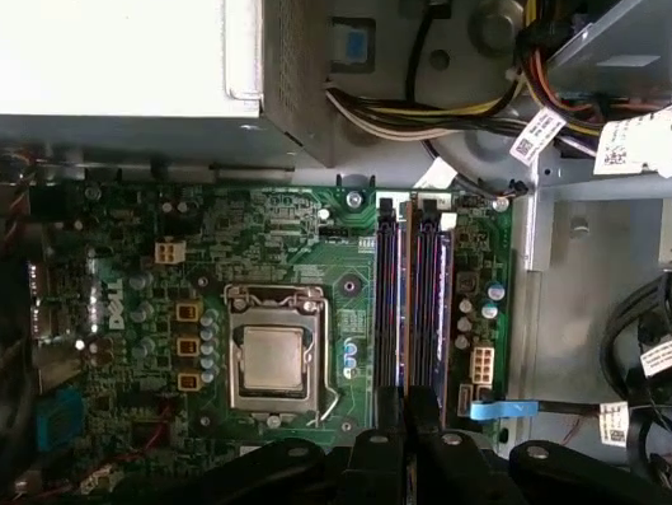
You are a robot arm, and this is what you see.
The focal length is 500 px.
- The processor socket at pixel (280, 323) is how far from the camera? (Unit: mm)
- 254 millimeters.
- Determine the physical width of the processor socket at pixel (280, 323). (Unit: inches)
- 2 inches.
